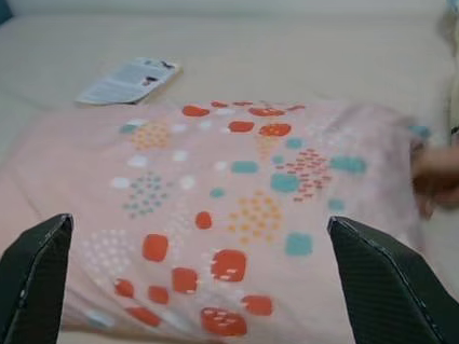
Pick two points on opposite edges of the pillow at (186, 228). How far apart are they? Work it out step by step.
True size: about 30.9 cm
Opposite edges: (173, 340), (201, 104)
Size in pixels = sqrt((201 - 173)^2 + (340 - 104)^2) = 238 px
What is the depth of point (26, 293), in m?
0.08
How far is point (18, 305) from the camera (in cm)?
7.6
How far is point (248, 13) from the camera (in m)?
1.04
